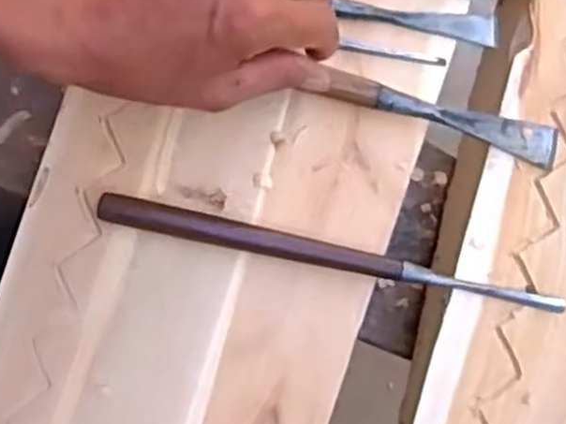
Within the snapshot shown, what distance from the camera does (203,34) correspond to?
0.334m

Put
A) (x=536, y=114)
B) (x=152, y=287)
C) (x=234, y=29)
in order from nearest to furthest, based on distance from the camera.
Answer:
(x=234, y=29)
(x=152, y=287)
(x=536, y=114)

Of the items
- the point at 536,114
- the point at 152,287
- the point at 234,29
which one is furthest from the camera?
the point at 536,114

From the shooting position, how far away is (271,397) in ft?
1.377

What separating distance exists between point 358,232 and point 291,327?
68 mm

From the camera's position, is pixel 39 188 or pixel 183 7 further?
pixel 39 188

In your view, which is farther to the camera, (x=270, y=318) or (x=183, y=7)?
(x=270, y=318)

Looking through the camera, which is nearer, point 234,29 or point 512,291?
point 234,29

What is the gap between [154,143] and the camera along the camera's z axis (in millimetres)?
434

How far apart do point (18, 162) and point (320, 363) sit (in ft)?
0.784

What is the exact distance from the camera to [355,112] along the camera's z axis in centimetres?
45.5

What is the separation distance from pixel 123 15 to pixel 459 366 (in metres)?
0.262

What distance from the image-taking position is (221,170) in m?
0.438

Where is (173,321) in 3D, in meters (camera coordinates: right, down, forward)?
(-0.061, 0.061, 0.414)

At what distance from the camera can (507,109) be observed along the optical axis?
464mm

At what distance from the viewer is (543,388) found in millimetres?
436

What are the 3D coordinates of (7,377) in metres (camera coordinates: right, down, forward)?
(-0.151, 0.092, 0.396)

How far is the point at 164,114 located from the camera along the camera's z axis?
0.437 meters

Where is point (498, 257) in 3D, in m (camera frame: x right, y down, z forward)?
(0.120, 0.025, 0.448)

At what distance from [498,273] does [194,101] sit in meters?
0.200

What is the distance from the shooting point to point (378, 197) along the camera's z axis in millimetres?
451

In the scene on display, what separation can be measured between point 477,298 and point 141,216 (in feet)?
0.634

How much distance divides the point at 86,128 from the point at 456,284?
0.752 ft
